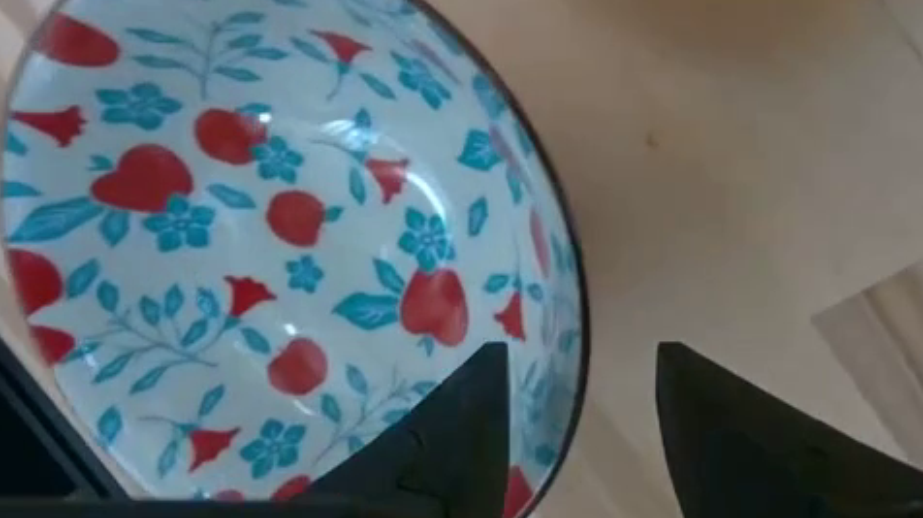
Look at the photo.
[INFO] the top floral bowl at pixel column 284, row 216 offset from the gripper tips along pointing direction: 53 mm
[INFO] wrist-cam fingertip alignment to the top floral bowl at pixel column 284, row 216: 69 mm left, 11 mm up
